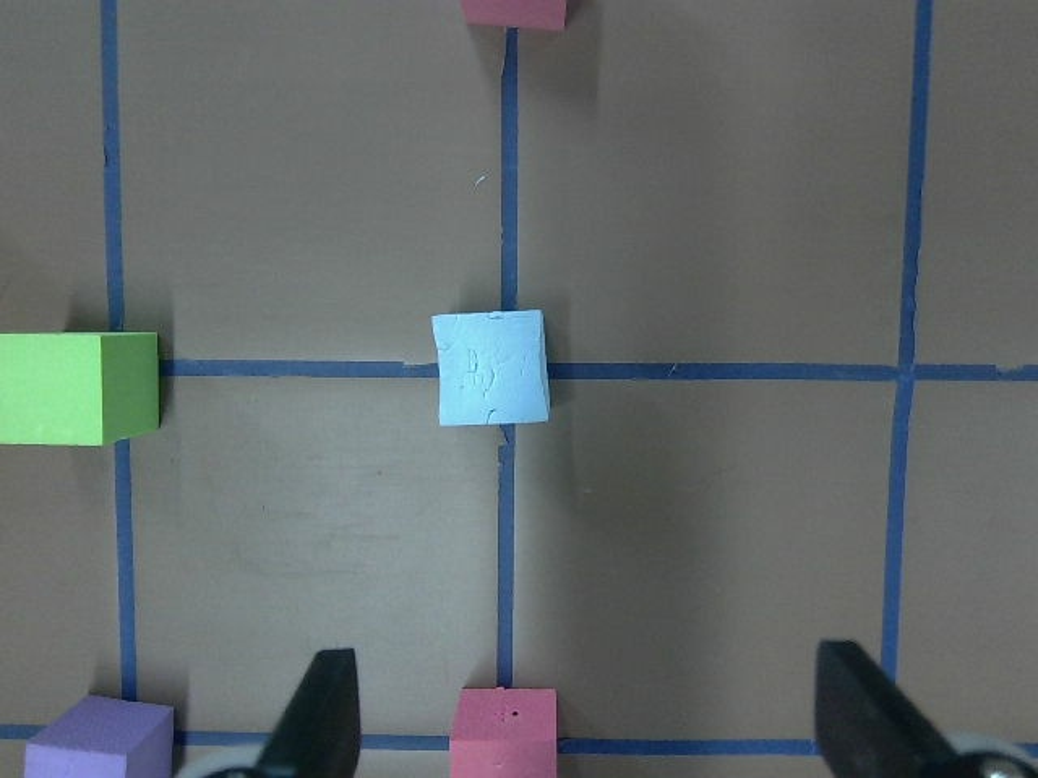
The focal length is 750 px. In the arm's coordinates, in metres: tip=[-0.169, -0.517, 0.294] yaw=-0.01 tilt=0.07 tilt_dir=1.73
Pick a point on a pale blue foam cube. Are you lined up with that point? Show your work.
Pale blue foam cube: pixel (492, 352)
Where the gripper would land: (554, 465)
Offset right in the picture ≈ -0.032 m
Offset up in the picture ≈ 0.069 m
Picture right, in the arm's axes = (cos(yaw), sin(yaw)) = (cos(-0.01), sin(-0.01)) = (1.000, -0.010)
Picture up, in the arm's axes = (-sin(yaw), cos(yaw)) = (0.010, 1.000)
Move = offset right · picture right + offset up · picture up = -0.032 · (1.000, -0.010) + 0.069 · (0.010, 1.000) = (-0.031, 0.069) m
Goal = tip + move = (-0.169, -0.517) + (-0.031, 0.069) = (-0.200, -0.448) m
Length of the move = √((-0.031)² + 0.069²) = 0.076 m
Lined up (within 0.02 m)? 0.076 ≥ 0.02, so no
